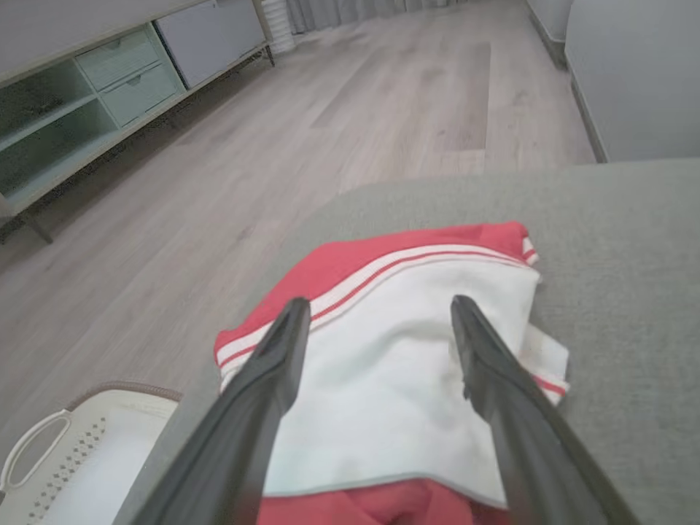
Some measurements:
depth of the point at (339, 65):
221 cm
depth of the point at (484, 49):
181 cm
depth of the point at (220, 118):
198 cm
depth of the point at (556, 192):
26 cm
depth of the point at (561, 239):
22 cm
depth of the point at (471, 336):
9 cm
